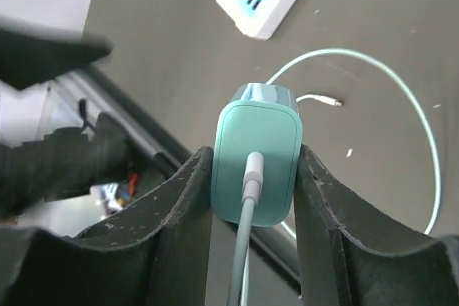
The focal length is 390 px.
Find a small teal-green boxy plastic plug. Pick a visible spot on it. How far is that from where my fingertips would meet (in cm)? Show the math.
Where the fingertips would meet: at (255, 153), depth ≈ 14.9 cm
Small teal-green boxy plastic plug: at (259, 121), depth ≈ 12.6 cm
Ahead = object depth − fingertip depth = 12.6 − 14.9 = -2.3 cm
Right of the fingertips ≈ 0.2 cm
Down from the fingertips ≈ -1.3 cm
Total distance = √(ahead² + right² + down²) = √((-2.3)² + 0.2² + (-1.3)²) = 2.6 cm
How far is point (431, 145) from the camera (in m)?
0.32
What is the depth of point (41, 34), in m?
0.24
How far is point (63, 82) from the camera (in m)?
0.73
